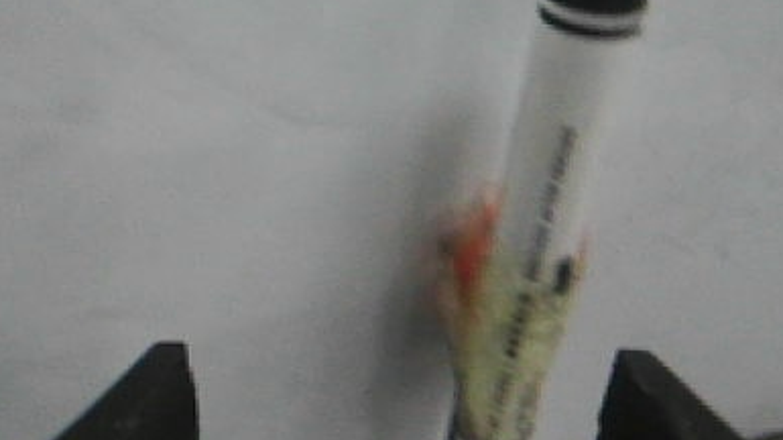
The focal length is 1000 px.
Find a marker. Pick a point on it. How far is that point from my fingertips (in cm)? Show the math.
Where the fingertips would meet: pixel (402, 416), depth ≈ 11.6 cm
Marker: pixel (507, 328), depth ≈ 17.0 cm
Forward = object depth − fingertip depth = 17.0 − 11.6 = 5.4 cm
Right of the fingertips ≈ 1.8 cm
Down from the fingertips ≈ 0.1 cm
Total distance = √(forward² + right² + down²) = √(5.4² + 1.8² + 0.1²) = 5.7 cm
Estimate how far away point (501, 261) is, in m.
0.17
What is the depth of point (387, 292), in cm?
19.6
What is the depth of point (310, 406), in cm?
20.5
